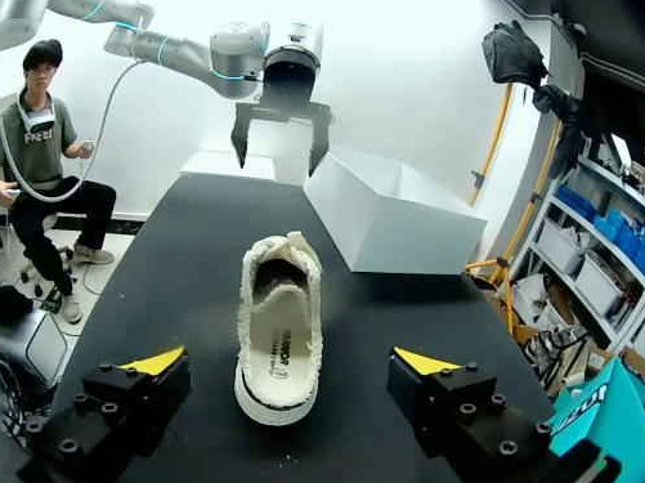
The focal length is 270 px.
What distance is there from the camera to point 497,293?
76.69 inches

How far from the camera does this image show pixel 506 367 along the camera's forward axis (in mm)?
331

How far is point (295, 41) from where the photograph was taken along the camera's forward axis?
12.90 inches

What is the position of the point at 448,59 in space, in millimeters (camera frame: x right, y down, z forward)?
(850, -1177, 1327)

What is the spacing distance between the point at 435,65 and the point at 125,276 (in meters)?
1.866

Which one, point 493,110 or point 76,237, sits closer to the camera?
point 76,237

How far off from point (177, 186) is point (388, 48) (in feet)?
4.701

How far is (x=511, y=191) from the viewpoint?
175.5 centimetres

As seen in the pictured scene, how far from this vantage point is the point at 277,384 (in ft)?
0.642

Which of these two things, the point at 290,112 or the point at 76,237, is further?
the point at 76,237

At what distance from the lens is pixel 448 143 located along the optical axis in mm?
1629

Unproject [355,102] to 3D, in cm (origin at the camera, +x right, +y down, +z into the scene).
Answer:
(21.3, -81.5, 143.9)

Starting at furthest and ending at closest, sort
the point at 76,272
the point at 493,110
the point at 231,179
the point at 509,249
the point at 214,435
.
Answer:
the point at 509,249
the point at 493,110
the point at 76,272
the point at 231,179
the point at 214,435

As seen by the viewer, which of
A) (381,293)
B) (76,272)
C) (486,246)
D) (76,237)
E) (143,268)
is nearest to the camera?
(143,268)

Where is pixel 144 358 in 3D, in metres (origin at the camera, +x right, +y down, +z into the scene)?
(-0.178, 0.118, 0.212)

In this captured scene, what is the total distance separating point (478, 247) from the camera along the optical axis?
207.2 cm

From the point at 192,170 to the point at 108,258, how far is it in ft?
2.661

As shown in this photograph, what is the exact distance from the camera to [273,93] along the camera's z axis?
1.104 feet

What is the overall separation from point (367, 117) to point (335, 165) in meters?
1.148

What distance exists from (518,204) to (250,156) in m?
2.055

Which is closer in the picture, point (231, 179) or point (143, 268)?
point (143, 268)

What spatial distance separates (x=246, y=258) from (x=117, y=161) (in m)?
1.728

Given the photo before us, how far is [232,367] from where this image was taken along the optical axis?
242mm
